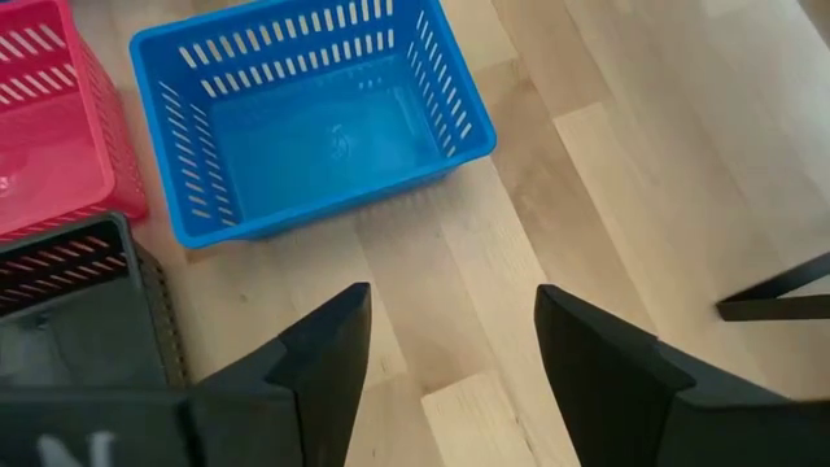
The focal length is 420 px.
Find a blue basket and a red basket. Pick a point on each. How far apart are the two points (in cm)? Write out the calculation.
Blue basket: at (315, 110), depth ≈ 25.8 cm
Red basket: at (70, 179), depth ≈ 24.3 cm
Difference in the image plane ≈ 14.7 cm
Depth difference = 25.8 - 24.3 = 1.5 cm
Straight-line distance = √(difference in the image plane² + depth difference²) = √(14.7² + 1.5²) = 14.8 cm
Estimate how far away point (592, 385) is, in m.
0.078
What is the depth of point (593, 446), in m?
0.078
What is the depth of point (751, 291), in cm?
25.0
